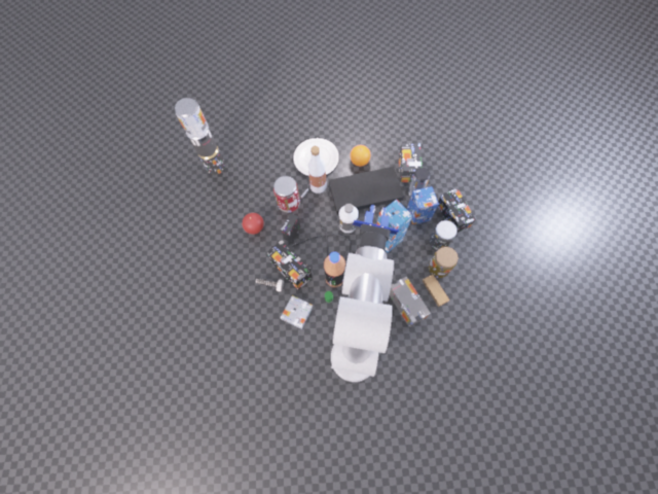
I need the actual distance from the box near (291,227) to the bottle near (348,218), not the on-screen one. Looks like 0.19 metres.
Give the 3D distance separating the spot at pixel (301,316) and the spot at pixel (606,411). Best guess: 0.96 metres.
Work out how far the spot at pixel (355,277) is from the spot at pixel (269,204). roughly 0.59 metres
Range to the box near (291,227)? 1.33 metres.
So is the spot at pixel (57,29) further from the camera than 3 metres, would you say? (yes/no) No.
